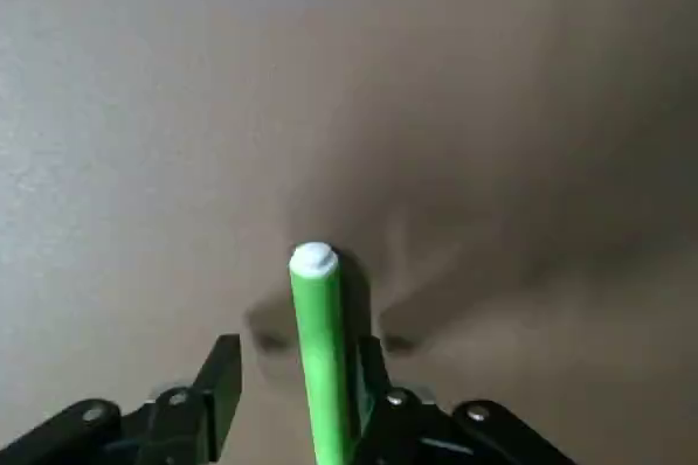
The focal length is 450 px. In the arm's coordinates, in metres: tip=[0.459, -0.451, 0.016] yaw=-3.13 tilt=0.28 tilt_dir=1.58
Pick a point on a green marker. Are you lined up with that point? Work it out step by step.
Green marker: at (324, 348)
Spot straight below the gripper: (300, 355)
Offset right in the image ≈ 0.008 m
Offset up in the image ≈ 0.005 m
Image right, in the arm's axes = (cos(yaw), sin(yaw)) = (cos(-3.13), sin(-3.13)) = (-1.000, -0.012)
Image up, in the arm's axes = (-sin(yaw), cos(yaw)) = (0.012, -1.000)
Move = offset right · image right + offset up · image up = 0.008 · (-1.000, -0.012) + 0.005 · (0.012, -1.000) = (-0.008, -0.005) m
Goal = tip + move = (0.459, -0.451) + (-0.008, -0.005) = (0.451, -0.456) m
Length of the move = √((-0.008)² + (-0.005)²) = 0.009 m
Lined up (within 0.02 m)? 0.009 < 0.02, so yes
